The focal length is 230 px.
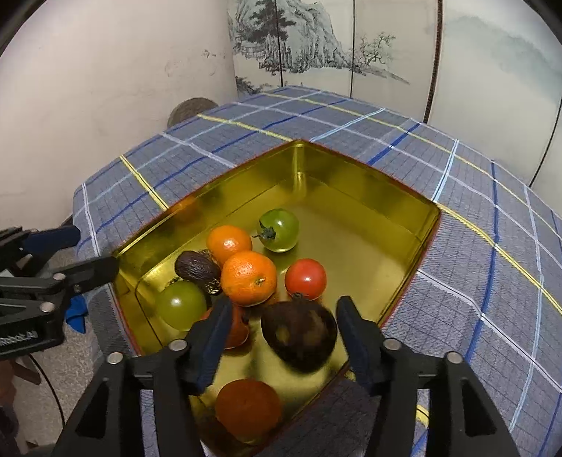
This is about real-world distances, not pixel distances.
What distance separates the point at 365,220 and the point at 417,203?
5.8 cm

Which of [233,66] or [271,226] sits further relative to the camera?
[233,66]

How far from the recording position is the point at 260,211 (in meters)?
0.235

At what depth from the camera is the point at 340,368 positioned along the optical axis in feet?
0.418

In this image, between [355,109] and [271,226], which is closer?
[271,226]

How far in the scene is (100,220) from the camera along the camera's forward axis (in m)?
0.256

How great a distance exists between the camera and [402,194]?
19.1cm

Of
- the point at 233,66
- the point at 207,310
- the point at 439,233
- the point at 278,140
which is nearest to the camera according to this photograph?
the point at 207,310

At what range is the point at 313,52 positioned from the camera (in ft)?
3.205

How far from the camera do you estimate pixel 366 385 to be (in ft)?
0.198

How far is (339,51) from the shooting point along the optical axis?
2.876ft

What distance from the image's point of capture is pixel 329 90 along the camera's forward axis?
107.5 cm

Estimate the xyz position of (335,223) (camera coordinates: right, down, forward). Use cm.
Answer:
(5.4, -0.5, 21.9)

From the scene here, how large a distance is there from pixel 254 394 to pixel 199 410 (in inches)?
2.16

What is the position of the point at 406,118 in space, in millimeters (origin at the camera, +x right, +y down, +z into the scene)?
(309, -280, 452)

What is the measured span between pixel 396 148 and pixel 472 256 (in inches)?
8.98

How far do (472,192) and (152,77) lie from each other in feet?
5.763

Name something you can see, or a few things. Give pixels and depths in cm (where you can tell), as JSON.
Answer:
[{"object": "dark fruit", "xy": [299, 335], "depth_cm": 11.9}, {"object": "red fruit", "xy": [236, 329]}]
